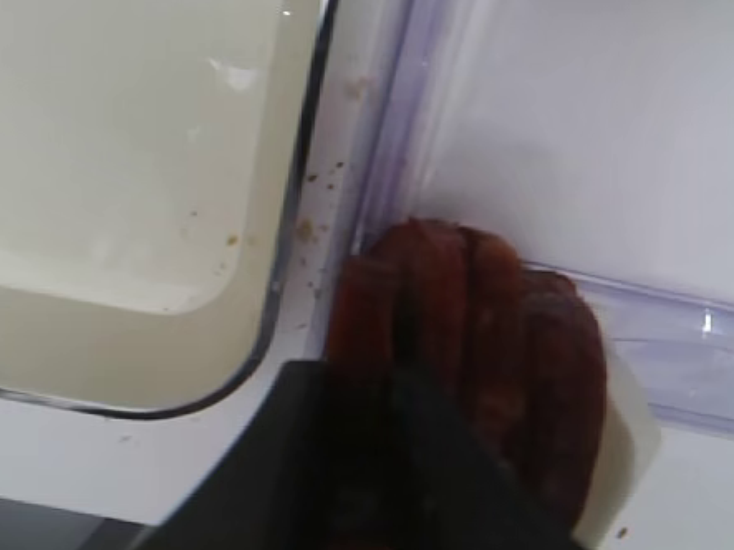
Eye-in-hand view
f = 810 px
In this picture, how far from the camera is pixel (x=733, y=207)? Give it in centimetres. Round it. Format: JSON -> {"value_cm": 18}
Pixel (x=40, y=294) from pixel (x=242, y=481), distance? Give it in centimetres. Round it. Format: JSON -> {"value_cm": 12}
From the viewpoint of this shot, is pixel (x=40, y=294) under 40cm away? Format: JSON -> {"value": true}
